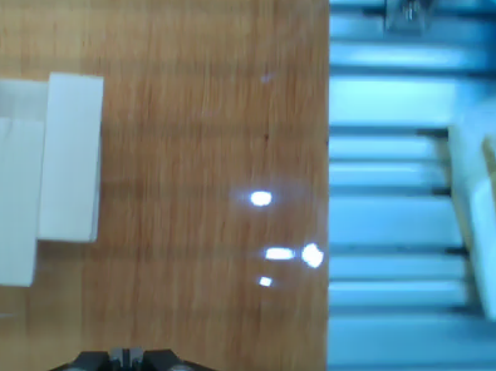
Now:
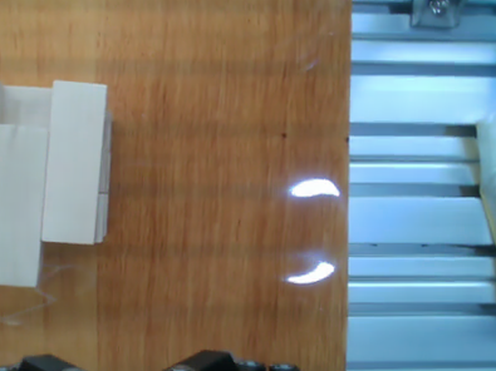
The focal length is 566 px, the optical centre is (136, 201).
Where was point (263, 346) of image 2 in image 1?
[246, 349]
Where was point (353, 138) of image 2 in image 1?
[332, 140]
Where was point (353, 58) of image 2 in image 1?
[331, 61]
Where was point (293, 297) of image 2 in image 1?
[275, 298]
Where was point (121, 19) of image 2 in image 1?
[106, 20]
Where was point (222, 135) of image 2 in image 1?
[207, 137]
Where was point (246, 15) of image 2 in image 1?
[230, 20]
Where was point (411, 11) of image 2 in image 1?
[384, 15]
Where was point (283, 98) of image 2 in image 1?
[265, 101]
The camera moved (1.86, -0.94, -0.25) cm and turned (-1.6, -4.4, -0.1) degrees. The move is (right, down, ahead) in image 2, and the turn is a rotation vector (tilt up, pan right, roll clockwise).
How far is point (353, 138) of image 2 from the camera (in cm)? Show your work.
In image 1: (332, 140)
Lens distortion: small
Corrected for the turn = (332, 140) rotated by (1.6, 4.4, 0.1) degrees = (383, 122)
Parallax in x = 383 − 353 = 30 px
Pixels from centre = 383 − 136 = 247 px
Depth = (focal length × move right − pixels from centre × move ahead) ÷ parallax = (566 × 1.86 − 247 × (-0.25)) ÷ 30 = (1052.76 − (-61.75)) ÷ 30 = 1114.51 ÷ 30 = 37.2 cm
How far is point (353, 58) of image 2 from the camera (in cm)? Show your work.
In image 1: (331, 61)
Lens distortion: small
Corrected for the turn = (331, 61) rotated by (1.6, 4.4, 0.1) degrees = (383, 40)
Parallax in x = 383 − 353 = 30 px
Pixels from centre = 383 − 136 = 247 px
Depth = (focal length × move right − pixels from centre × move ahead) ÷ parallax = (566 × 1.86 − 247 × (-0.25)) ÷ 30 = (1052.76 − (-61.75)) ÷ 30 = 1114.51 ÷ 30 = 37.2 cm
